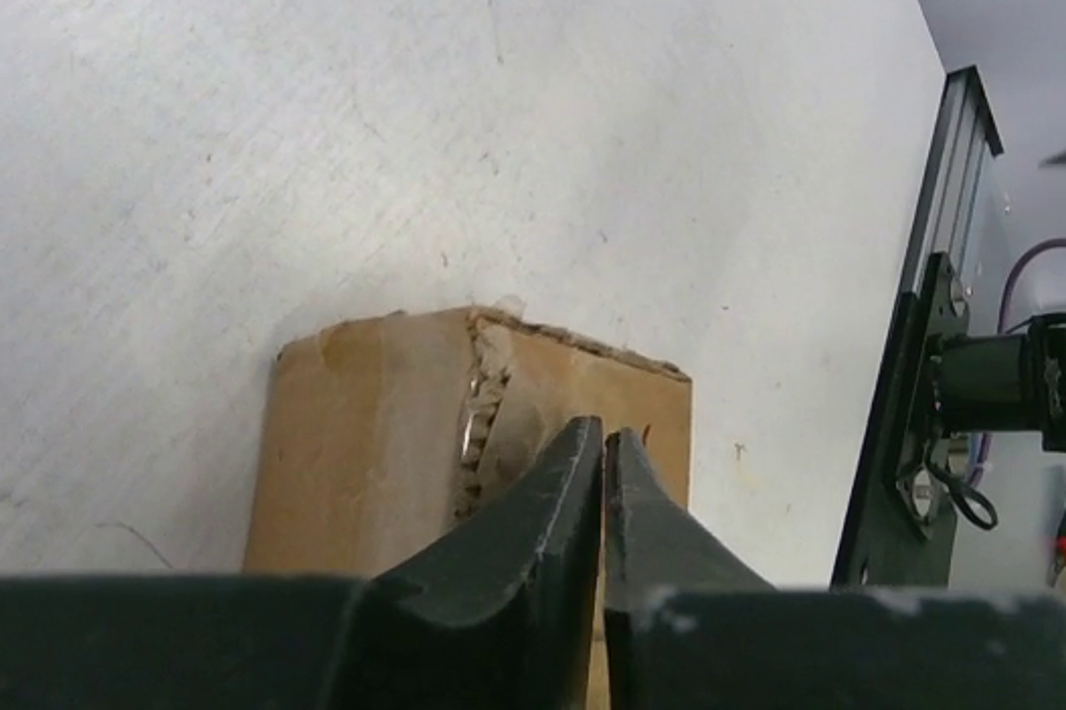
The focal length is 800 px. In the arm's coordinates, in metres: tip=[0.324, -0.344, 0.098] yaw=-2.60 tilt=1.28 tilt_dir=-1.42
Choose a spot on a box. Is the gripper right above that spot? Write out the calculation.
Box: pixel (401, 417)
Where the gripper would land: (358, 458)
Error right in the picture ~ -0.022 m, after correcting for the viewing angle (in raw pixels, the point is right of the landing spot)
Error up in the picture ~ 0.005 m
Picture right, in the arm's axes = (cos(yaw), sin(yaw)) = (cos(-2.60), sin(-2.60)) = (-0.857, -0.516)
Picture up, in the arm's axes = (-sin(yaw), cos(yaw)) = (0.516, -0.857)
Move = error right * picture right + error up * picture up = -0.022 * (-0.857, -0.516) + 0.005 * (0.516, -0.857) = (0.021, 0.007) m
New position = tip + move = (0.324, -0.344) + (0.021, 0.007) = (0.345, -0.337) m
Length of the move = sqrt(0.021**2 + 0.007**2) = 0.022 m
Lined up (within 0.02 m)? 0.022 >= 0.02, so no
